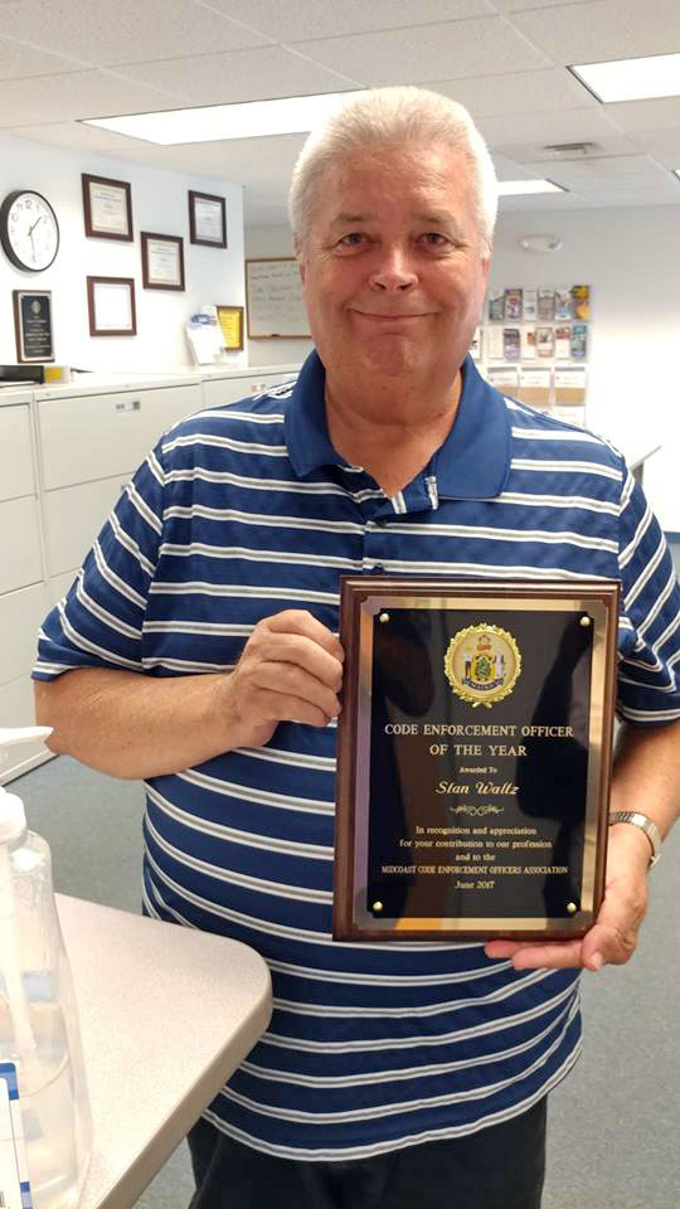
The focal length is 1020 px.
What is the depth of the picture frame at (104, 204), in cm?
500.8
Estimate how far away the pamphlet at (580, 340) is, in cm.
814.1
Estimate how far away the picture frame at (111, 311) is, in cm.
510.9
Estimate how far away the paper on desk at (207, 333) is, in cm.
572.3
